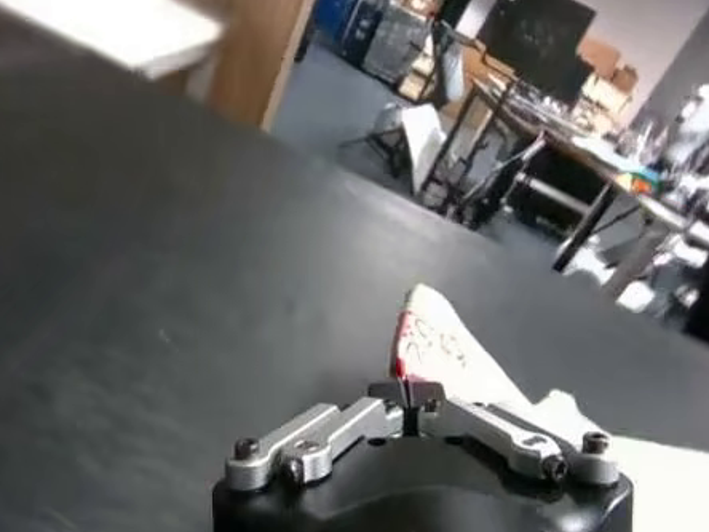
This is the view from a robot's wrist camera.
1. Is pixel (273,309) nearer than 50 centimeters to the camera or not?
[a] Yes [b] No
[a] Yes
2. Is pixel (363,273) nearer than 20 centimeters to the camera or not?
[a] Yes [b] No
[b] No
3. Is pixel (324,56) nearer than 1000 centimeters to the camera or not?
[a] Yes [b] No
[a] Yes
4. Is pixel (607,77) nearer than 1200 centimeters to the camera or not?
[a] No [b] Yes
[b] Yes
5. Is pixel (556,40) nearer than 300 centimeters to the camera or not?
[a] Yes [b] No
[a] Yes
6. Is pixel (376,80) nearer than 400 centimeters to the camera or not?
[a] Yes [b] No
[b] No
